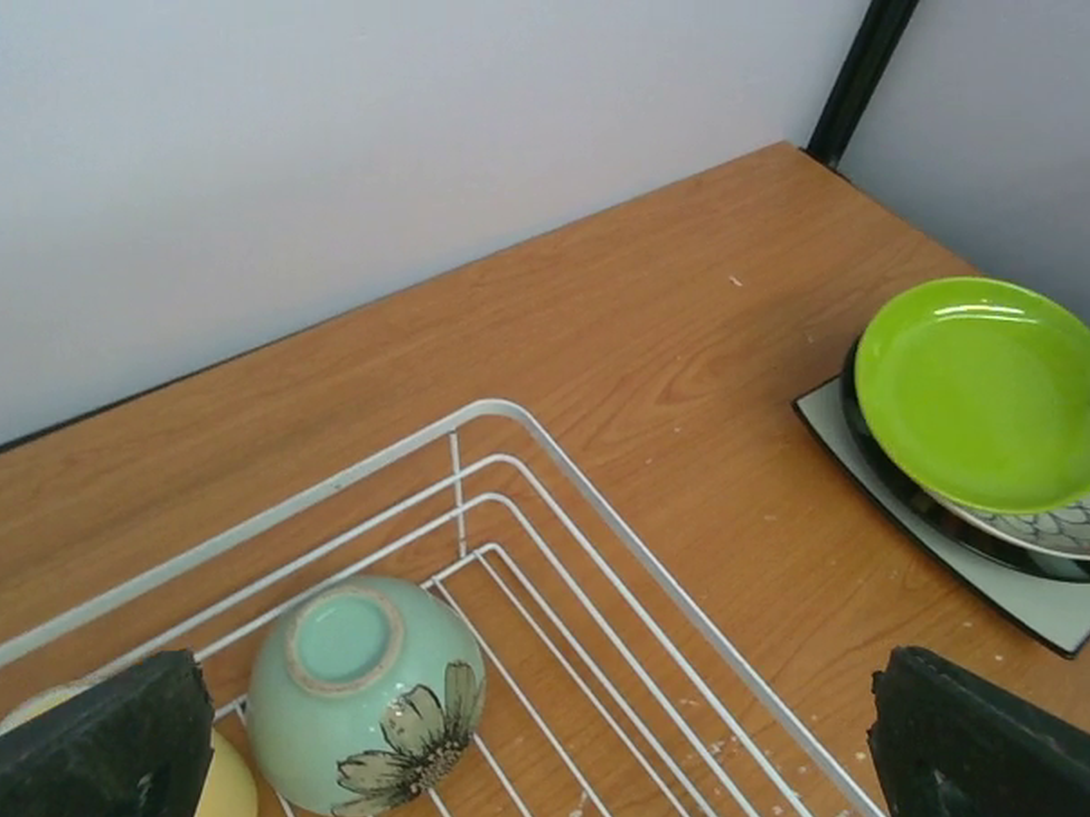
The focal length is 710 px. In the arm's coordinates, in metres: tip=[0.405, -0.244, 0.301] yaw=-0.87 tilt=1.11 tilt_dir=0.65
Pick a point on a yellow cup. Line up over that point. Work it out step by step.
Yellow cup: at (226, 805)
Where the gripper would land: below the picture
Offset right in the picture ≈ -0.105 m
Offset up in the picture ≈ 0.029 m
Picture right, in the arm's axes = (cos(yaw), sin(yaw)) = (cos(-0.87), sin(-0.87)) = (0.645, -0.764)
Picture up, in the arm's axes = (-sin(yaw), cos(yaw)) = (0.764, 0.645)
Move = offset right · picture right + offset up · picture up = -0.105 · (0.645, -0.764) + 0.029 · (0.764, 0.645) = (-0.046, 0.099) m
Target = tip + move = (0.405, -0.244) + (-0.046, 0.099) = (0.359, -0.145) m
Length of the move = √((-0.046)² + 0.099²) = 0.109 m
Lined up before the move (within 0.02 m)? 0.109 ≥ 0.02, so no
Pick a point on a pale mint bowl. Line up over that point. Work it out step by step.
Pale mint bowl: at (367, 696)
Where the gripper would land: below the picture
Offset right in the picture ≈ -0.051 m
Offset up in the picture ≈ 0.071 m
Picture right, in the arm's axes = (cos(yaw), sin(yaw)) = (cos(-0.87), sin(-0.87)) = (0.645, -0.764)
Picture up, in the arm's axes = (-sin(yaw), cos(yaw)) = (0.764, 0.645)
Move = offset right · picture right + offset up · picture up = -0.051 · (0.645, -0.764) + 0.071 · (0.764, 0.645) = (0.021, 0.085) m
Target = tip + move = (0.405, -0.244) + (0.021, 0.085) = (0.426, -0.159) m
Length of the move = √(0.021² + 0.085²) = 0.088 m
Lined up before the move (within 0.02 m)? 0.088 ≥ 0.02, so no
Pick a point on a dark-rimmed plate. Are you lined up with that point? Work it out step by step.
Dark-rimmed plate: at (946, 521)
Where the gripper would land: below the picture
Offset right in the picture ≈ 0.275 m
Offset up in the picture ≈ 0.194 m
Picture right, in the arm's axes = (cos(yaw), sin(yaw)) = (cos(-0.87), sin(-0.87)) = (0.645, -0.764)
Picture up, in the arm's axes = (-sin(yaw), cos(yaw)) = (0.764, 0.645)
Move = offset right · picture right + offset up · picture up = 0.275 · (0.645, -0.764) + 0.194 · (0.764, 0.645) = (0.326, -0.085) m
Target = tip + move = (0.405, -0.244) + (0.326, -0.085) = (0.731, -0.329) m
Length of the move = √(0.326² + (-0.085)²) = 0.337 m
Lined up (within 0.02 m)? 0.337 ≥ 0.02, so no
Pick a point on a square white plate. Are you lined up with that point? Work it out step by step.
Square white plate: at (1040, 606)
Where the gripper would land: below the picture
Offset right in the picture ≈ 0.323 m
Offset up in the picture ≈ 0.147 m
Picture right, in the arm's axes = (cos(yaw), sin(yaw)) = (cos(-0.87), sin(-0.87)) = (0.645, -0.764)
Picture up, in the arm's axes = (-sin(yaw), cos(yaw)) = (0.764, 0.645)
Move = offset right · picture right + offset up · picture up = 0.323 · (0.645, -0.764) + 0.147 · (0.764, 0.645) = (0.321, -0.152) m
Target = tip + move = (0.405, -0.244) + (0.321, -0.152) = (0.726, -0.396) m
Length of the move = √(0.321² + (-0.152)²) = 0.355 m
Lined up (within 0.02 m)? 0.355 ≥ 0.02, so no
